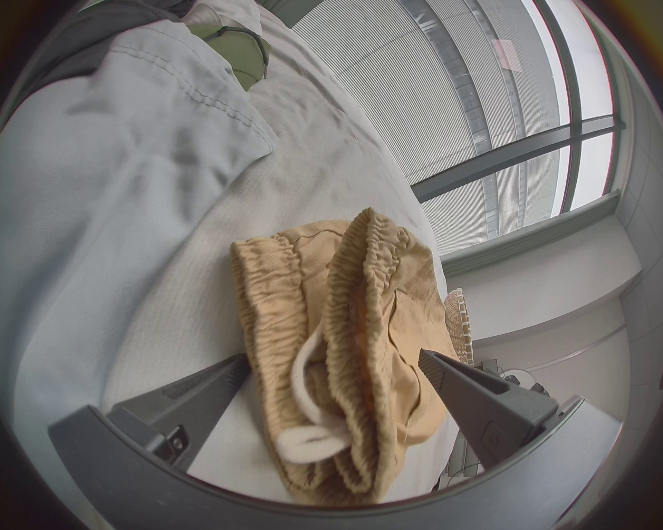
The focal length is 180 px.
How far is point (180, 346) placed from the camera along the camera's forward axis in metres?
0.05

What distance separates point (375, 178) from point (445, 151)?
115.3 cm

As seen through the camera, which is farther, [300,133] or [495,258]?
[495,258]

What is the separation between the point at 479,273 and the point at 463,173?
1152 mm

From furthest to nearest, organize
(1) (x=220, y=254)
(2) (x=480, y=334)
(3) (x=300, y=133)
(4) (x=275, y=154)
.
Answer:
(2) (x=480, y=334) > (3) (x=300, y=133) > (4) (x=275, y=154) > (1) (x=220, y=254)

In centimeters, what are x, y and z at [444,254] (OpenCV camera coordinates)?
(116.1, -11.3, 166.5)

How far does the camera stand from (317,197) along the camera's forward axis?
155 mm

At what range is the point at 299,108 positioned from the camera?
0.18 meters

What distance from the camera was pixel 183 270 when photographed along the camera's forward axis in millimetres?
62

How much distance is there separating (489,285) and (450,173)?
125.0 cm

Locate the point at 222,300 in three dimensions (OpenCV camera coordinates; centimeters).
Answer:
(-5.0, 1.6, 7.3)

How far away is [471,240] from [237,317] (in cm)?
215.8

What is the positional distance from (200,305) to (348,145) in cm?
31.6

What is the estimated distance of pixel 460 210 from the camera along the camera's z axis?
4.397 ft

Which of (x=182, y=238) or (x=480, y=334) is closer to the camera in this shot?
(x=182, y=238)

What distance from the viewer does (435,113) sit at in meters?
0.80

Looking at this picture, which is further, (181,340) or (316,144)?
(316,144)

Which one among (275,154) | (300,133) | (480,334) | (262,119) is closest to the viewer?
(262,119)

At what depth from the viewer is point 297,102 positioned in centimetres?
18.4

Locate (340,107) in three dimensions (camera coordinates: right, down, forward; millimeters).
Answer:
(21, -363, 326)

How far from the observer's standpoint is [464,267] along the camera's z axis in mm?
1653

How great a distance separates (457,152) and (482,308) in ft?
4.91

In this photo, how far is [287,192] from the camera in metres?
0.12
